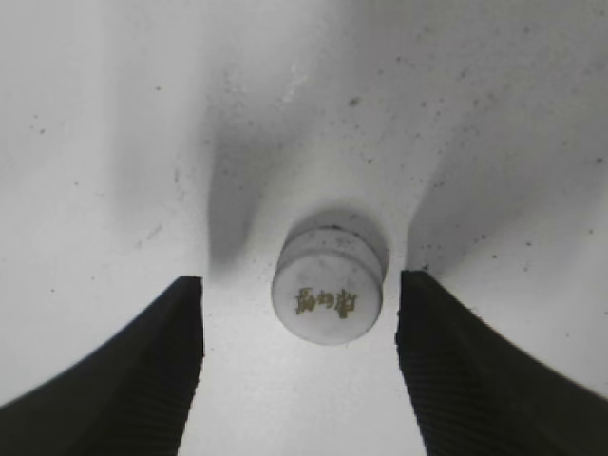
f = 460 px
**Question:** What's the depth of the cap in this frame (cm)? Round it.
**Answer:** Looks like 11 centimetres.

**Question:** Would the cap make it through a 6.3 centimetres-wide passage? (Y/N)
**Answer:** Y

